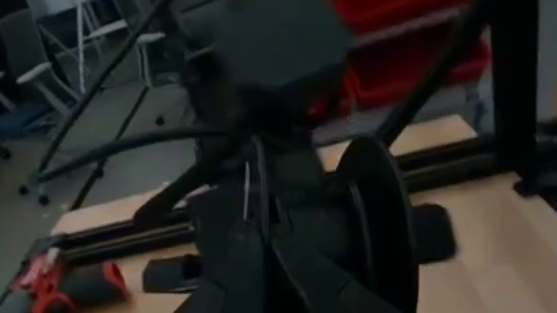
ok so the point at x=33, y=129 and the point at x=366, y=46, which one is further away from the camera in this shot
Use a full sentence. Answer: When the point at x=33, y=129 and the point at x=366, y=46 are compared by camera distance, the farther is the point at x=33, y=129.
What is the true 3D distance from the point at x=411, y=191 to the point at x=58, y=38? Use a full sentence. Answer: The point at x=58, y=38 lies at a distance from the point at x=411, y=191 of about 5.40 meters.
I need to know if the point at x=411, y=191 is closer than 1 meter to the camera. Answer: Yep
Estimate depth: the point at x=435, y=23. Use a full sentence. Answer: From the viewpoint of this photo, the point at x=435, y=23 is 1.89 meters away.
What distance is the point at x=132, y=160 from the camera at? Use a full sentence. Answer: In camera coordinates, the point at x=132, y=160 has a depth of 3.02 meters.
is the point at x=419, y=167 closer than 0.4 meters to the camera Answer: Nope
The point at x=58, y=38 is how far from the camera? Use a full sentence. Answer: The point at x=58, y=38 lies at roughly 4.99 meters from the camera.
